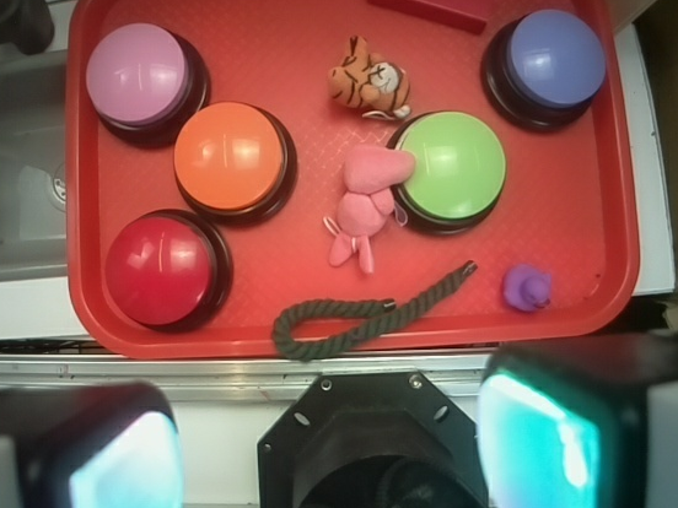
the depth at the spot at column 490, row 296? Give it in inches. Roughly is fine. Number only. 12
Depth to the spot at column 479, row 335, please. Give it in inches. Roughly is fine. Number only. 11
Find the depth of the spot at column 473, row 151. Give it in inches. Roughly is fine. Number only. 11
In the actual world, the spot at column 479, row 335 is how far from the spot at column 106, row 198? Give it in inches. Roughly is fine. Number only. 12
